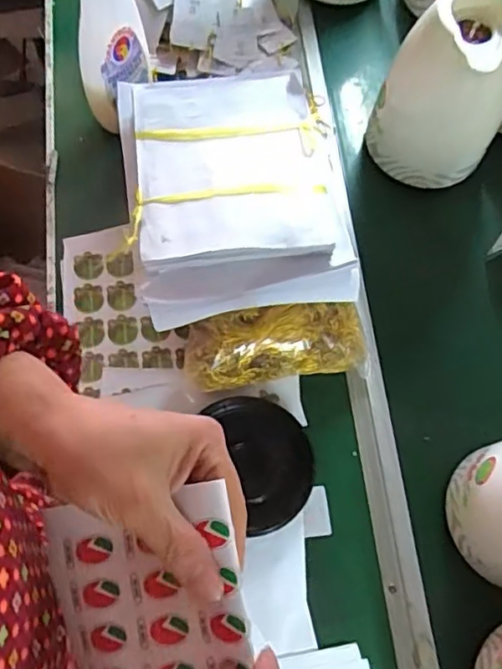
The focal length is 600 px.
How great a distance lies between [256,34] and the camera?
2.544 ft

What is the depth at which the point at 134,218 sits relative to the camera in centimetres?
59.0

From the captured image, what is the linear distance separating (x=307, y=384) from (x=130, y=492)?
0.404 metres

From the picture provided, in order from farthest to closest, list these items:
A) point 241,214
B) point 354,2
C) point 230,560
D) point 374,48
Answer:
point 374,48 > point 354,2 > point 241,214 > point 230,560

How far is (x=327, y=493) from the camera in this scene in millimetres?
631

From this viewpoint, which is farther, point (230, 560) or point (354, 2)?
point (354, 2)

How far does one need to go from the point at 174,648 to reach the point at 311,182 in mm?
450

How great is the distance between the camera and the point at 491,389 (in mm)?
656

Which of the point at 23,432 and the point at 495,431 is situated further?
the point at 495,431

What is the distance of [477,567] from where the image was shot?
0.592m

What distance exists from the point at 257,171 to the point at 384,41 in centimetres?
43.9

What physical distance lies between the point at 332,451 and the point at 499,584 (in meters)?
0.204

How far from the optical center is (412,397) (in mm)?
690

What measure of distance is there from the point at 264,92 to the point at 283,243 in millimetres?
193

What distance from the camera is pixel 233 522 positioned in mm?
292

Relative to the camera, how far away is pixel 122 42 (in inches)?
25.14

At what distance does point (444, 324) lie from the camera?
0.715 meters

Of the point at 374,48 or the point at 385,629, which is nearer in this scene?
the point at 385,629

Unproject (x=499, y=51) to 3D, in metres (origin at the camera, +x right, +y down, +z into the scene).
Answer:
(0.241, -0.274, 0.603)

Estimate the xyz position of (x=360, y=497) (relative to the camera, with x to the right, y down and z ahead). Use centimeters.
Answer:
(11.5, 17.3, 63.4)

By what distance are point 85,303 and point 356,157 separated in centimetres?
38.3

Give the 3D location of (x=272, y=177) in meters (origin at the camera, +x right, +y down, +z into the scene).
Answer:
(0.020, -0.154, 0.600)

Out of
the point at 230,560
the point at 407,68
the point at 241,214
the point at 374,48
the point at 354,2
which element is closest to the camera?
the point at 230,560
